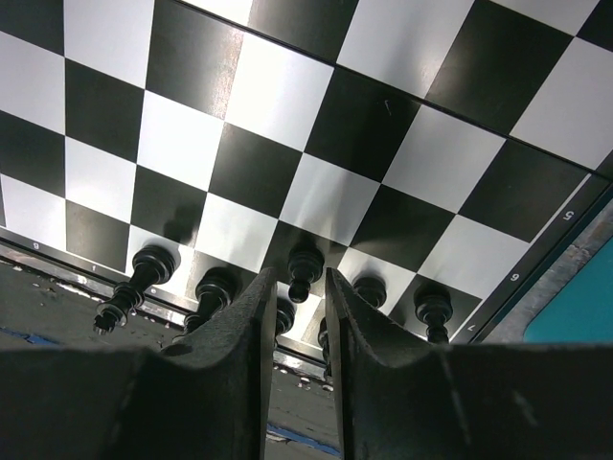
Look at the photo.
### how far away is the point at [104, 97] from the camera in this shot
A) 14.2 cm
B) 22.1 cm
A)

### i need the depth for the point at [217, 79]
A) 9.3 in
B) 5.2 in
B)

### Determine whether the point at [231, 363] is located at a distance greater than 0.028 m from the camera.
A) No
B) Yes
B)

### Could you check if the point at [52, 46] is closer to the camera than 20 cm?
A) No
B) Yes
B)

